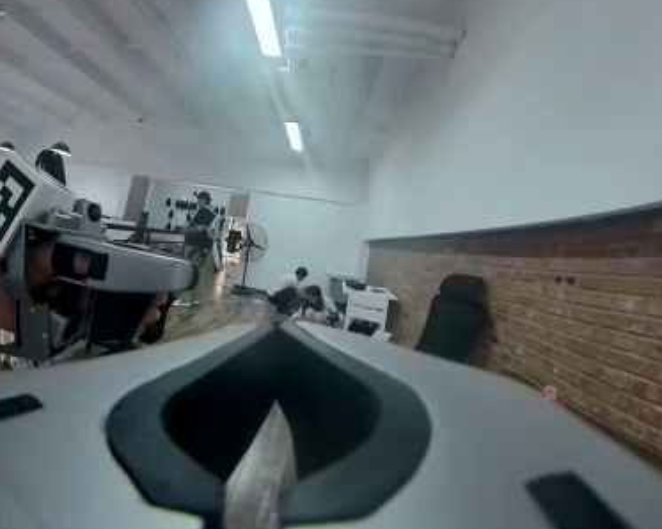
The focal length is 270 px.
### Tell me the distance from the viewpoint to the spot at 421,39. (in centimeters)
150.1 cm, roughly.

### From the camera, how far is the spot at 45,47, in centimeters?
I'd say 142.2 cm.

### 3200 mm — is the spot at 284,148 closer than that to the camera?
no

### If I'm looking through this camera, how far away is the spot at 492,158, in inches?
About 51.3 in.

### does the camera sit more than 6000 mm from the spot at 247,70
no

